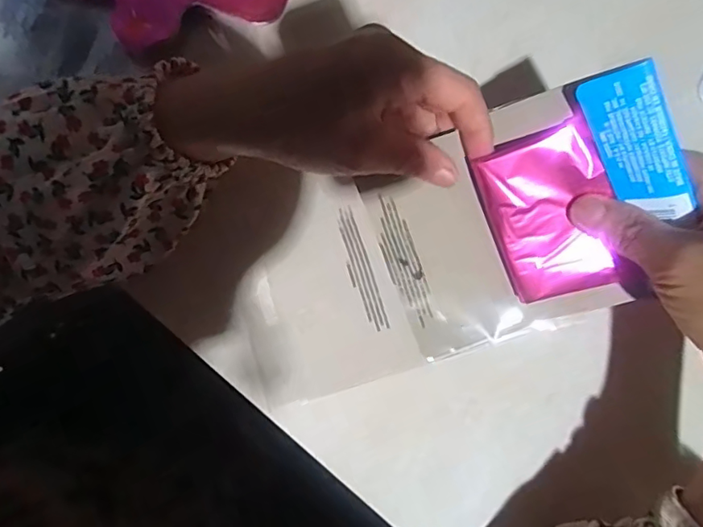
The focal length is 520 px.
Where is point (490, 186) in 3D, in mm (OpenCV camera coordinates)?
(68, -38, 256)

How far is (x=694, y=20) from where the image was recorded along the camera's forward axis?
34.3 centimetres

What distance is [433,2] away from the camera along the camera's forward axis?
1.102ft

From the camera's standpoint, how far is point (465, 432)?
0.29 metres

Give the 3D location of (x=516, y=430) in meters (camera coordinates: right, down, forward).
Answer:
(0.088, 0.089, 0.286)

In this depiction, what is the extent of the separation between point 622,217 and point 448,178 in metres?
0.08

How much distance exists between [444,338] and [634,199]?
0.12 metres

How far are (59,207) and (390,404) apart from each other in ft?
0.64

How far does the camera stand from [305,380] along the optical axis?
290 millimetres

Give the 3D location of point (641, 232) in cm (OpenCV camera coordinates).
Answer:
(12.5, -1.4, 22.8)

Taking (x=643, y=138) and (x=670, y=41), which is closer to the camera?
(x=643, y=138)

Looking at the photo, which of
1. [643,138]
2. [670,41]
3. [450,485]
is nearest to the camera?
[643,138]

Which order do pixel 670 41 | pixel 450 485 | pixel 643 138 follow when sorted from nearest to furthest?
pixel 643 138, pixel 450 485, pixel 670 41

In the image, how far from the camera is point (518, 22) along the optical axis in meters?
0.34

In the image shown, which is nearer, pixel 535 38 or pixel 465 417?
pixel 465 417

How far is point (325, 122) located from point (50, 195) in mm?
131

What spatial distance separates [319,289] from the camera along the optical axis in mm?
300

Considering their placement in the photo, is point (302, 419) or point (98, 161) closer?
point (98, 161)

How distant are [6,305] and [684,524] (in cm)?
33.6

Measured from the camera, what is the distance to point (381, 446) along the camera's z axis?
28.7 centimetres

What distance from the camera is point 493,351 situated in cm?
29.2

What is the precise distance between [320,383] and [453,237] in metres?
0.11

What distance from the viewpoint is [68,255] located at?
10.15 inches
